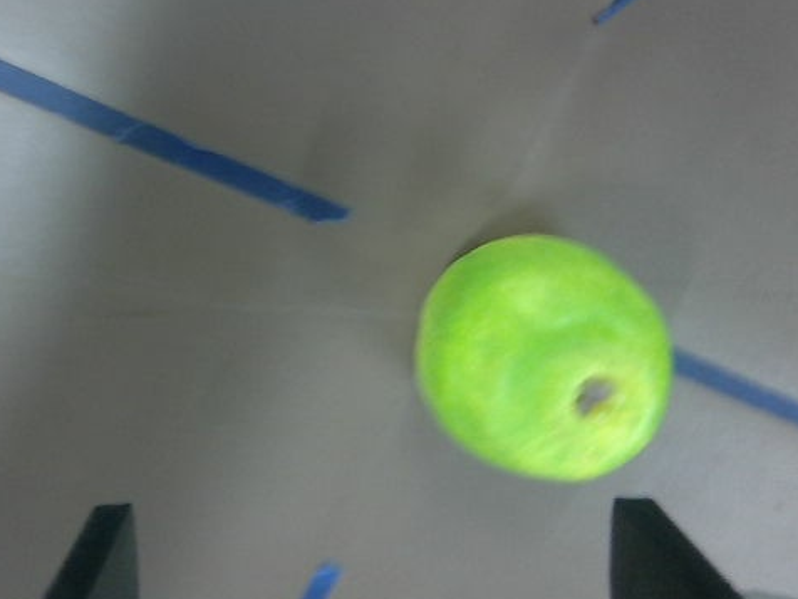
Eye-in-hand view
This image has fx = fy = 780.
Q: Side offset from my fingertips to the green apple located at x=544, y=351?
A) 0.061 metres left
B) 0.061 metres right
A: B)
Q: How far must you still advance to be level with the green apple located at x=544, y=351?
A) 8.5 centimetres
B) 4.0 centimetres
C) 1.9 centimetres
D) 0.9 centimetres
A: A)
